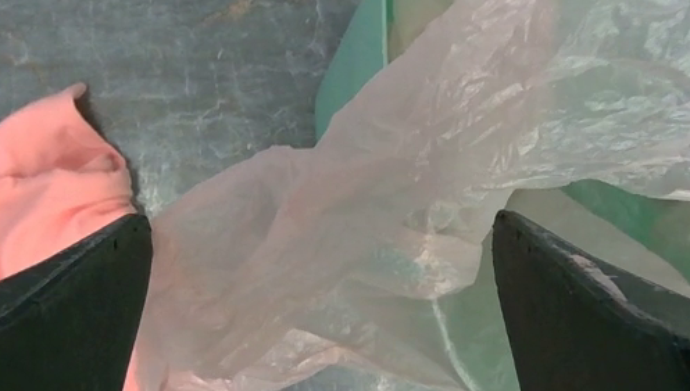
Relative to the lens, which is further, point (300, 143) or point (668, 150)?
point (300, 143)

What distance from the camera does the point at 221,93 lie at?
0.437 metres

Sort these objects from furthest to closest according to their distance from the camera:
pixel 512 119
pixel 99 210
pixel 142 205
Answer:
pixel 142 205 → pixel 99 210 → pixel 512 119

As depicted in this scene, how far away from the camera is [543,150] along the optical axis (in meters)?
0.145

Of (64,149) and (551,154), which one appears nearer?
(551,154)

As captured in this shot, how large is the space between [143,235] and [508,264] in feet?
0.277

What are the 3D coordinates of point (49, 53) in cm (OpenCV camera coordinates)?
(-21.1, -10.2, 41.5)

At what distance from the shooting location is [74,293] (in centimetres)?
10.2

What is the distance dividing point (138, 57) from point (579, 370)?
0.397 m

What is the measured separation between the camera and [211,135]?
436 mm

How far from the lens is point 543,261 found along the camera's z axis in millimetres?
116

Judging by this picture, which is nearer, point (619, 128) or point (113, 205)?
point (619, 128)

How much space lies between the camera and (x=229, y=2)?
438mm

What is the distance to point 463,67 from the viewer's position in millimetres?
142

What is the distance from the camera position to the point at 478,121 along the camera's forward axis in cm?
14.3

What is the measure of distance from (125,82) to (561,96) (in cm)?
35.6

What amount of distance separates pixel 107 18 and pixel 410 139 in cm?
35.5

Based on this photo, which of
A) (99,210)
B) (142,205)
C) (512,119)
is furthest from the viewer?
(142,205)

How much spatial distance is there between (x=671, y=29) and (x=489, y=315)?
0.329 feet

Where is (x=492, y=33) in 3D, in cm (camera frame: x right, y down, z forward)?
(3.5, -3.9, 14.2)

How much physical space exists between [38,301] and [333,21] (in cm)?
39.4

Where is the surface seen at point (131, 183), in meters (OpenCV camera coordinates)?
(-0.148, -0.008, 0.410)

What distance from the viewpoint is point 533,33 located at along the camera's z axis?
14.2 centimetres
